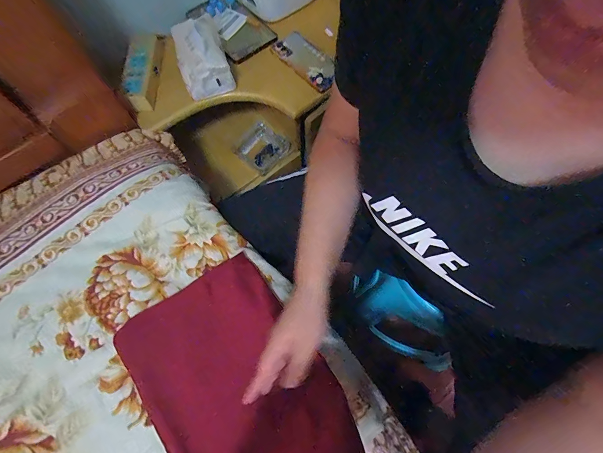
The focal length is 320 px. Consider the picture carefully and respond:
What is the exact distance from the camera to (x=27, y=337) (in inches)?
17.43

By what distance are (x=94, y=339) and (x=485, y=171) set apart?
510 mm

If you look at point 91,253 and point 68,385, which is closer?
point 68,385

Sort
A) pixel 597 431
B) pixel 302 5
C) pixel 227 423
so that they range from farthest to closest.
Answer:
pixel 302 5, pixel 227 423, pixel 597 431

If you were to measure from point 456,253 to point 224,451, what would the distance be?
34.2 cm

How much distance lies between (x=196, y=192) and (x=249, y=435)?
0.355 metres

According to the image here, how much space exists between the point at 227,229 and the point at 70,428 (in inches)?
12.71

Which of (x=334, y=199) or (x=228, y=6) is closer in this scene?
(x=334, y=199)

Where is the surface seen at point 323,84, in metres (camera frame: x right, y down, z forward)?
(0.046, -0.289, 0.648)

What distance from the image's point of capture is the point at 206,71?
1.972 ft

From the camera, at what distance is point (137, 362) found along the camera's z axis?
41.6 cm

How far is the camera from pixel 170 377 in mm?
415

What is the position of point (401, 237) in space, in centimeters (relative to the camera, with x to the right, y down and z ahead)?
(9.7, 1.1, 30.7)

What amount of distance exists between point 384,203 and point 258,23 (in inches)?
24.51

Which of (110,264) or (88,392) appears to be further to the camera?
(110,264)

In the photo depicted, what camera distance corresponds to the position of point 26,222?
1.610 feet

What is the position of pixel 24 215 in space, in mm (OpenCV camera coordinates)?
(-431, -17, 496)

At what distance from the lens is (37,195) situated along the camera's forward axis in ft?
1.682

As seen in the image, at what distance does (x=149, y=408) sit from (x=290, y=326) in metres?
0.215

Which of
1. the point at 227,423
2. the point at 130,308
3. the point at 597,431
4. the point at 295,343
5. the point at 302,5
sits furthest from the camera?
the point at 302,5

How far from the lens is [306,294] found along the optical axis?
0.368 meters

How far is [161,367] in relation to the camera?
41.7 cm

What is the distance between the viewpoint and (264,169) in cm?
76.5
